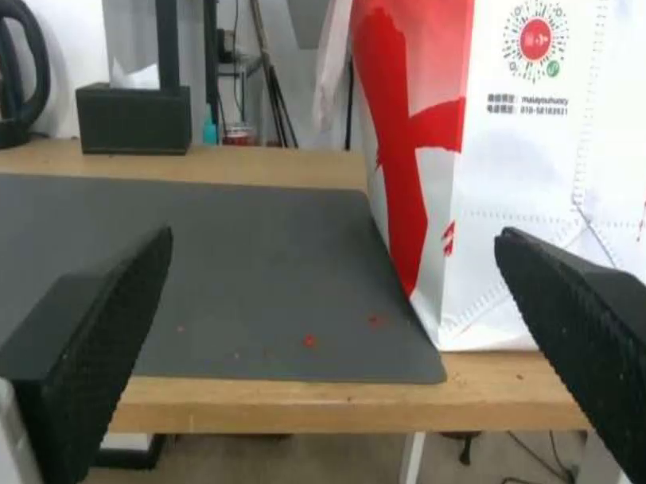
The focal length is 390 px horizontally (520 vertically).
- What's the distance from my viewpoint to the spot at (466, 324)? Roughly is fine.
- 33 centimeters
- Which sits further from the lens, the spot at (166, 149) or the spot at (235, 289)?
- The spot at (166, 149)
- Distance to the spot at (445, 1) exceeds distance to the spot at (575, 296) by how much? Roughly is fine.
- 20 centimeters
- From this vantage point, how far off is the spot at (163, 19)? Roughly is fine.
- 91 centimeters
- Find out if the spot at (197, 194) is farther than 100 centimeters from the camera
Return a boolean.
- False
- Measure the straight-line distance from the spot at (445, 1) to the spot at (466, 324). Roughly is fine.
- 19 centimeters
- The spot at (235, 289) is how far from the spot at (575, 296)? Roughly is fine.
- 34 centimeters
